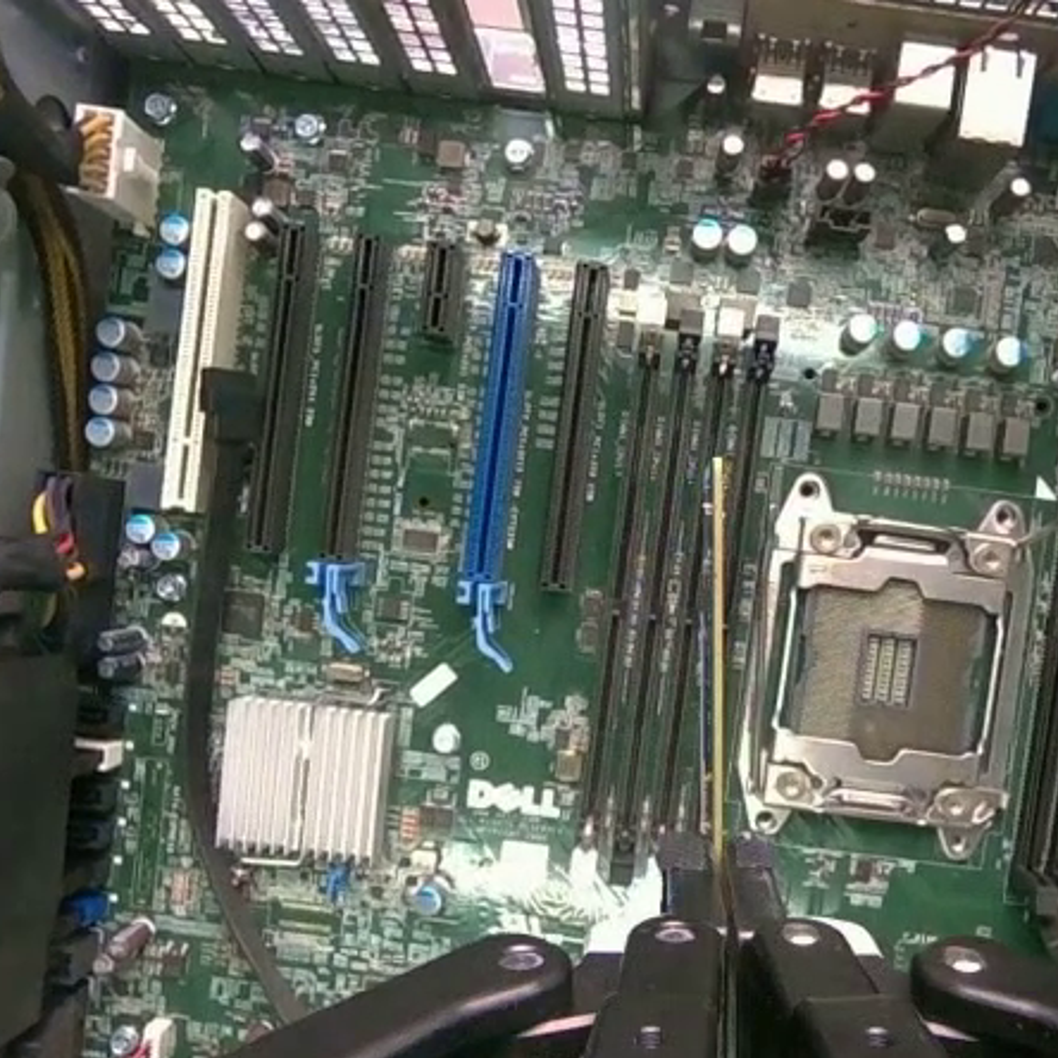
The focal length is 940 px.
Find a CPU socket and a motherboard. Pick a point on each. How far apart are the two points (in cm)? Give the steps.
CPU socket: pixel (885, 668), depth ≈ 26.4 cm
Motherboard: pixel (620, 399), depth ≈ 26.3 cm
Difference in the image plane ≈ 10.6 cm
Depth difference = 26.4 − 26.3 = 0.1 cm
Distance = √(difference in the image plane² + depth difference²) = √(10.6² + 0.1²) = 10.6 cm
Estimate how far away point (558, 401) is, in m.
0.262
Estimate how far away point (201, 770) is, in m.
0.261
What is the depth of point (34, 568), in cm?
20.6
